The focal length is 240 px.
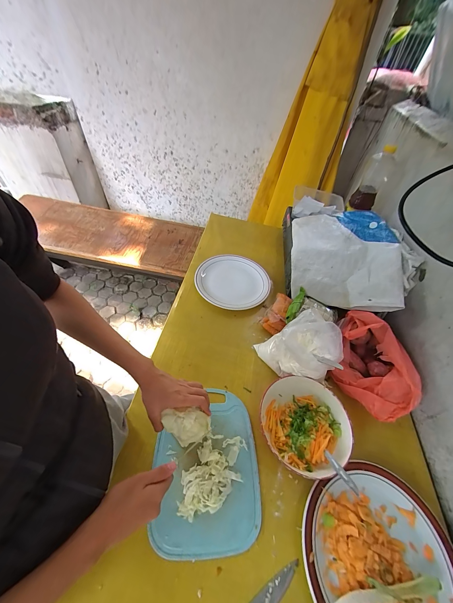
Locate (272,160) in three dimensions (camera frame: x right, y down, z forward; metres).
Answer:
(0.219, -0.675, 1.135)

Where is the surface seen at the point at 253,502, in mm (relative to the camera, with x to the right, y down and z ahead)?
(45, 336, 398)

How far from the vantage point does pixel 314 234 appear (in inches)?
28.12

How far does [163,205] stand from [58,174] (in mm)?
564

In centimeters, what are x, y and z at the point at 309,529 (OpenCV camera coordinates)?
(13.0, 35.7, 37.3)

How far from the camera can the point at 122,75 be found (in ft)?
3.396

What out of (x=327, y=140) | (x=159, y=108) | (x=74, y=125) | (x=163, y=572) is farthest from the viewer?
(x=74, y=125)

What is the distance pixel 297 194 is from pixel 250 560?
3.385 feet

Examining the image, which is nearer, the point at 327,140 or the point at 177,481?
the point at 177,481

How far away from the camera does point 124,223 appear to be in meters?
1.333

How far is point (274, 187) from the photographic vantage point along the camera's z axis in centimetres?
118.3

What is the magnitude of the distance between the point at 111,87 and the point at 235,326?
1.236 metres

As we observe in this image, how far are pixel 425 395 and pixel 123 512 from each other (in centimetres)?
59.7

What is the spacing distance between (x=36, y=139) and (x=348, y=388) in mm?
1703

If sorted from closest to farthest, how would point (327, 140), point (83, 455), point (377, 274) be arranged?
point (83, 455) → point (377, 274) → point (327, 140)

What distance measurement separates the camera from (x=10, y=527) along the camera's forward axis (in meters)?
0.223

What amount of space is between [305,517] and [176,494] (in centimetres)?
21.3

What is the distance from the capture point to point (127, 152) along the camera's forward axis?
1.262 metres

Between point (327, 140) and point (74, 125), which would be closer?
point (327, 140)

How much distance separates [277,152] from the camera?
3.559 feet

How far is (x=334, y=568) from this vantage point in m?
0.353

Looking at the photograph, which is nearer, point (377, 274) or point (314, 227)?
point (377, 274)

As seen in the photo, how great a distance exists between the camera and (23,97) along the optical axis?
1.134m
